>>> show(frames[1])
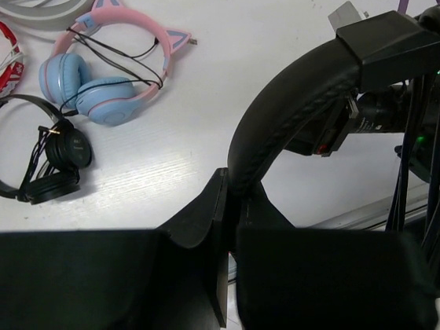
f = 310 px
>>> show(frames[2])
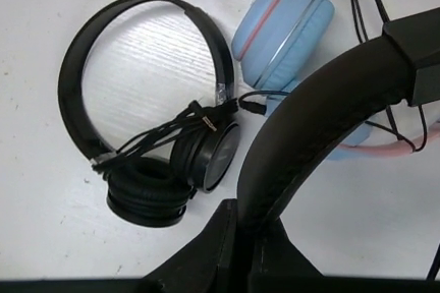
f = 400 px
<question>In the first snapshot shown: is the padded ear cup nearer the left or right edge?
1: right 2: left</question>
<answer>2</answer>
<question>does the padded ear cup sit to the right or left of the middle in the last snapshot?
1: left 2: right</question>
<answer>1</answer>
